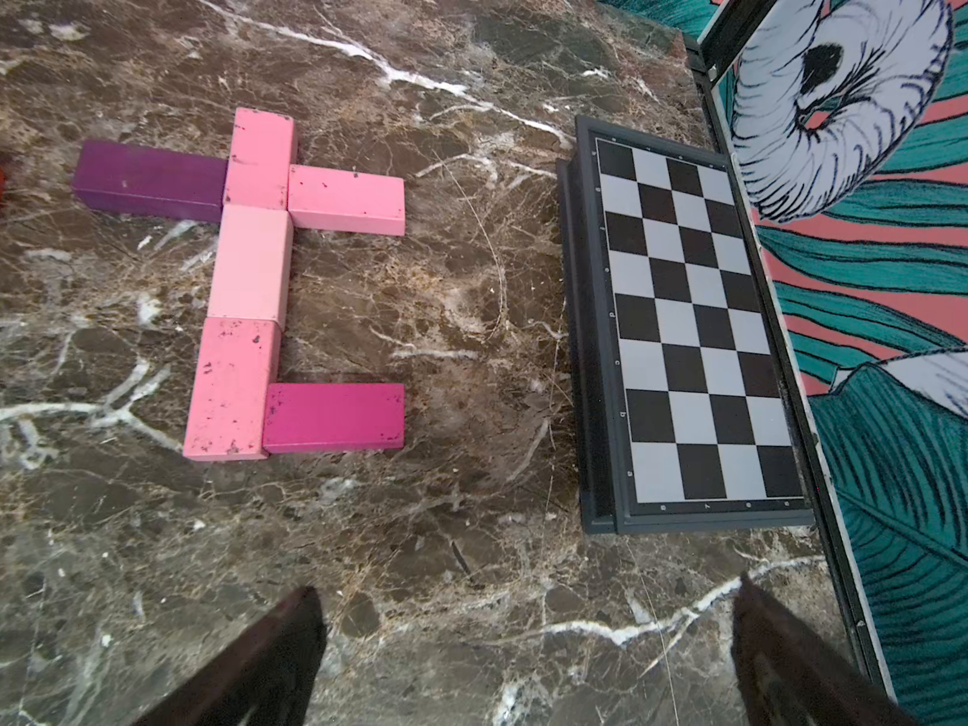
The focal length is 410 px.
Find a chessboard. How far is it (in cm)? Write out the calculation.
Location: (691, 326)
Edge pixels: (676, 144), (702, 528)
Size in pixels = √((702 − 676)² + (528 − 144)²) = 385 px
Real size ≈ 24.7 cm
Depth = focal length × real size / size in pixels = 410 × 24.7 / 385 = 26.3 cm
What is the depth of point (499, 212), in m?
0.279
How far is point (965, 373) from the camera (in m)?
0.275
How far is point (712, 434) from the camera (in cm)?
23.1
